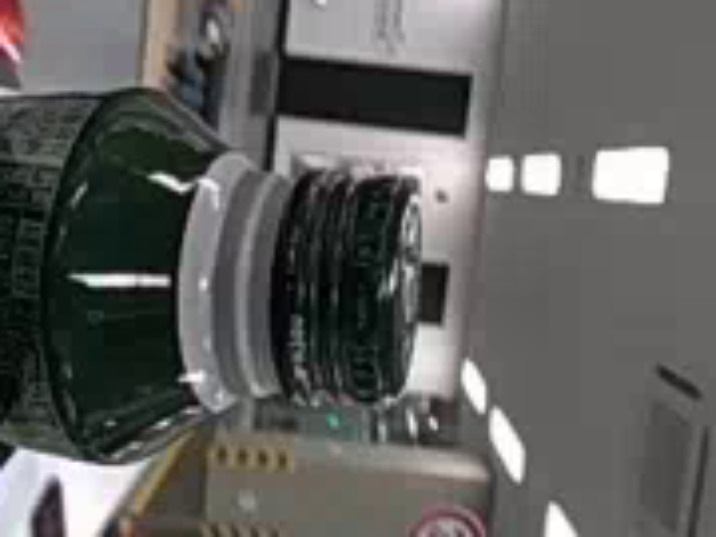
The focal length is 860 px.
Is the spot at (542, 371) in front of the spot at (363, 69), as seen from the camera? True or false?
True.
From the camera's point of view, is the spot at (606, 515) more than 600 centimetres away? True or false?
False.
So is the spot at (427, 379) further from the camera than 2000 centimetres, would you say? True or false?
False.
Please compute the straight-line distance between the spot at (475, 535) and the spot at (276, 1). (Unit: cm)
About 747 centimetres.
